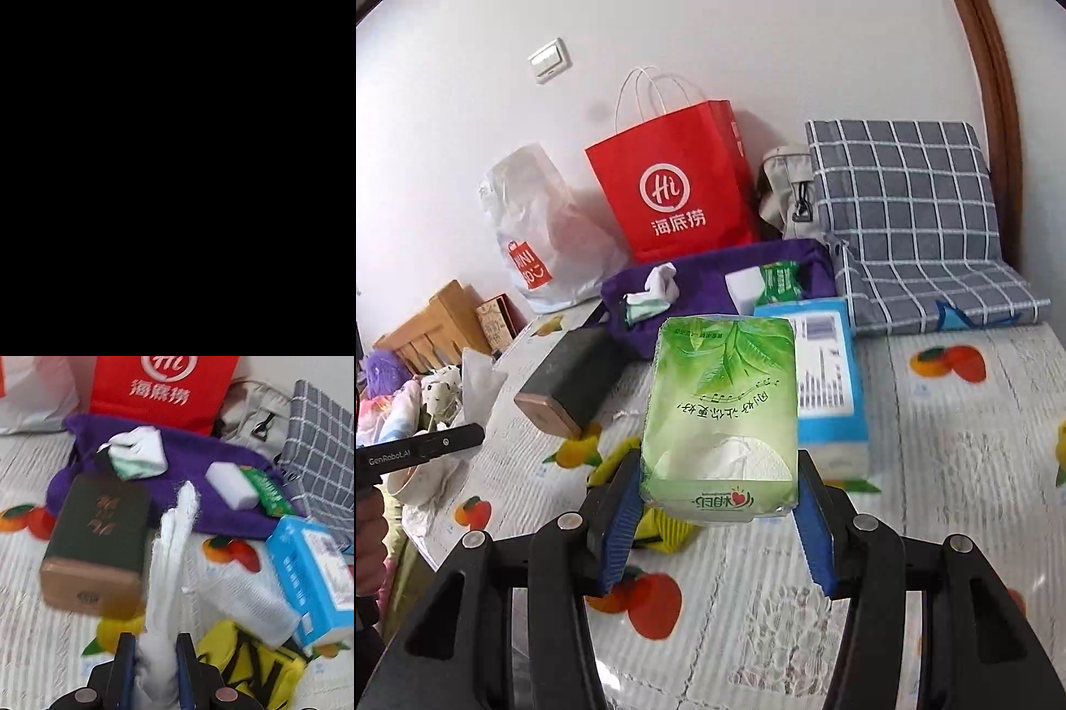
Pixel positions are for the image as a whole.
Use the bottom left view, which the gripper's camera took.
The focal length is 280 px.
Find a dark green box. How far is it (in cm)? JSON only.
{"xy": [100, 537], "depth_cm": 21.7}
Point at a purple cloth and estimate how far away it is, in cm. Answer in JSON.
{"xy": [204, 455], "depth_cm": 45.5}
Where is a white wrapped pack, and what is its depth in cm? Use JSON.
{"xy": [249, 605], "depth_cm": 29.2}
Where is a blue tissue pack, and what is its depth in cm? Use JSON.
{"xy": [313, 573], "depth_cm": 27.4}
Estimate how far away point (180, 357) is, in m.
0.35
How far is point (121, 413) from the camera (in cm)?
42.8
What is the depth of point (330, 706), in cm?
24.2
